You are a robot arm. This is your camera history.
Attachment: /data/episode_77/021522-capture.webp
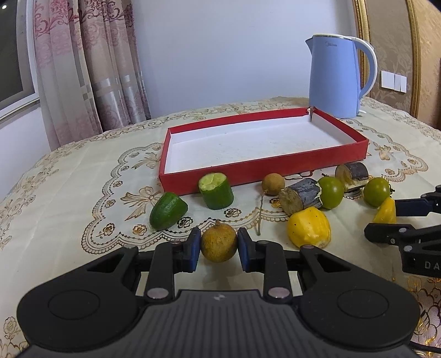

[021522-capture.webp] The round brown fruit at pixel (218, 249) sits 0.130 metres from the camera.
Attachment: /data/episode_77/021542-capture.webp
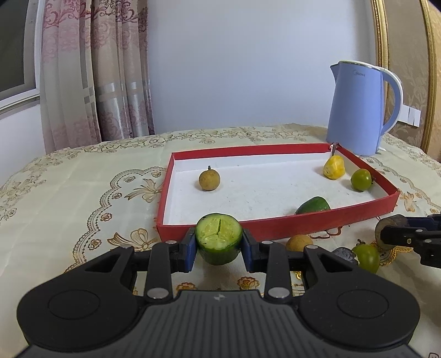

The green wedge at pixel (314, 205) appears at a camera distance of 0.205 metres.
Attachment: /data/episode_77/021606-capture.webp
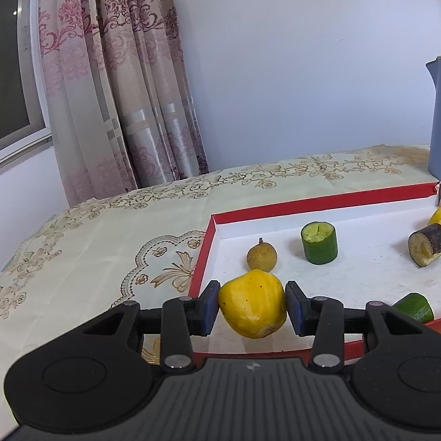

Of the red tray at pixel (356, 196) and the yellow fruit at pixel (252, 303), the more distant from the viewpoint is the red tray.
